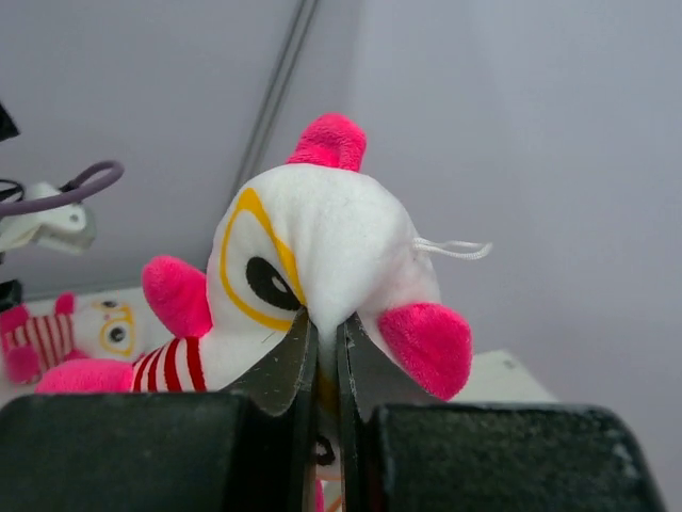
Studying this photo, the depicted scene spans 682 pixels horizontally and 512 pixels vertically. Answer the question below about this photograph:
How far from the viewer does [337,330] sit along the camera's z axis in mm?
117

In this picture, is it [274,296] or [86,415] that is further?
[274,296]

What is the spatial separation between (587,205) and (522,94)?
0.17 metres

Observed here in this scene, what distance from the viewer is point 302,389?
78 mm

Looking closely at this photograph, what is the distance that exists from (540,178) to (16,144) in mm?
728

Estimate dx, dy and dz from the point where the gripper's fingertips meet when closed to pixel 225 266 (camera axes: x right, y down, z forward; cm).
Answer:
(-4.0, -1.8, 1.0)

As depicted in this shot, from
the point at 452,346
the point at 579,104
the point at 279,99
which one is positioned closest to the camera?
the point at 452,346

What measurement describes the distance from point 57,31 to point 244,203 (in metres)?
0.58

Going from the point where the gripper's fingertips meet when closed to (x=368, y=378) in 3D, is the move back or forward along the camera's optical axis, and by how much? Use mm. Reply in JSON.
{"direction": "back", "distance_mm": 65}

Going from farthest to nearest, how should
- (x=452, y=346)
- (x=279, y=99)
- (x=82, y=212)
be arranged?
(x=279, y=99), (x=82, y=212), (x=452, y=346)

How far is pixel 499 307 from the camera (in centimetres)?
59.5

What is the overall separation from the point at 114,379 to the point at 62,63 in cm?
57.8

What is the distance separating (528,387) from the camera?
1.364 ft

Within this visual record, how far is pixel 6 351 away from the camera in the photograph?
0.53 meters

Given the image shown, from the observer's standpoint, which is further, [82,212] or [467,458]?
[82,212]

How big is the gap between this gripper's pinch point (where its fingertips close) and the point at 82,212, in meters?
0.29

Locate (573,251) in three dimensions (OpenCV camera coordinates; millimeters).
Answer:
(297, -11, 529)

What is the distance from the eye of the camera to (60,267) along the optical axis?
2.441 feet

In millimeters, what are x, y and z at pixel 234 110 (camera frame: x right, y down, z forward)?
(-202, -285, 794)

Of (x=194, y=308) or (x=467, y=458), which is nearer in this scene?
(x=467, y=458)

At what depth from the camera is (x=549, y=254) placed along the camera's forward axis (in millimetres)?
547

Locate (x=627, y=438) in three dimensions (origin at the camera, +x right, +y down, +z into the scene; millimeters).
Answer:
(24, 15, 34)

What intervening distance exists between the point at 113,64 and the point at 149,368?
60.0 centimetres

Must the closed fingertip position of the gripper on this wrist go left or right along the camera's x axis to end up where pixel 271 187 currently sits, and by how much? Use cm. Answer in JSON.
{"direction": "left", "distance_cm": 2.2}

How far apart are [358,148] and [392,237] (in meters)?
0.05

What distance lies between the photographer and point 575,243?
1.728ft

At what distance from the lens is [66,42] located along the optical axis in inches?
21.86
